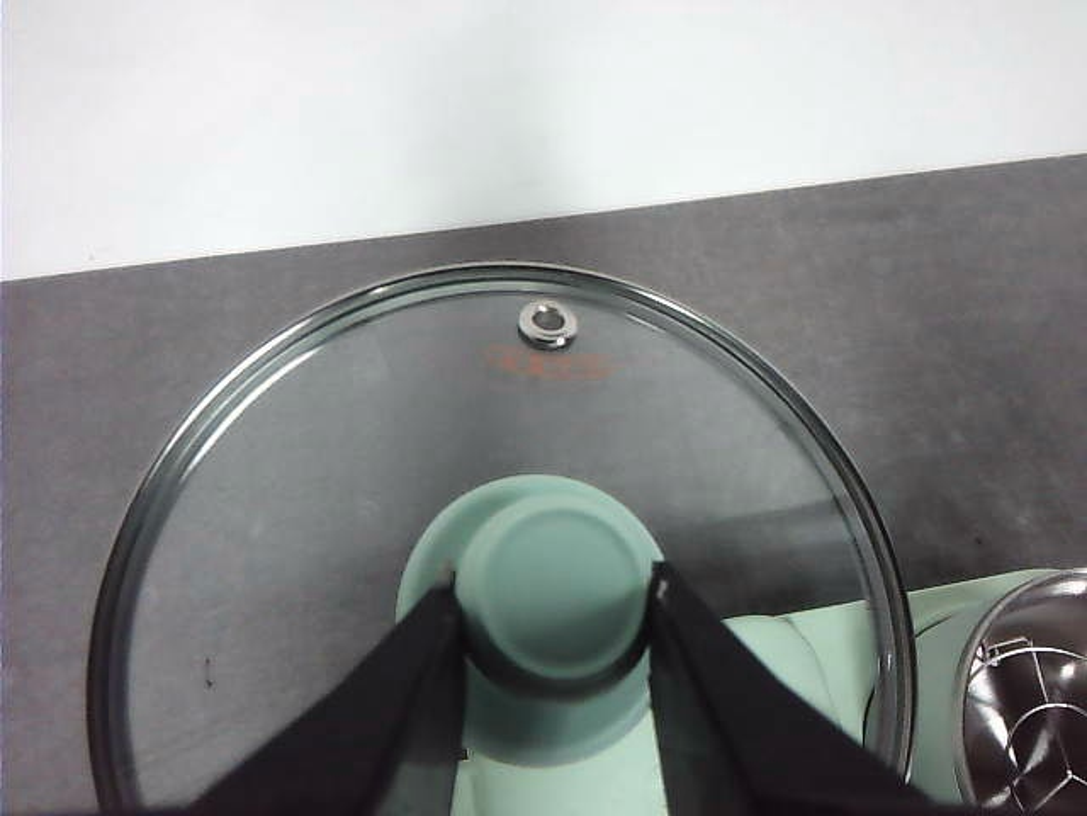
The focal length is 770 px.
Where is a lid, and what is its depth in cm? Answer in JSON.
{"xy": [277, 519], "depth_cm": 16.4}
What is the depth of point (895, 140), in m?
0.575
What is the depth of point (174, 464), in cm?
15.5
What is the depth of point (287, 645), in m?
0.161
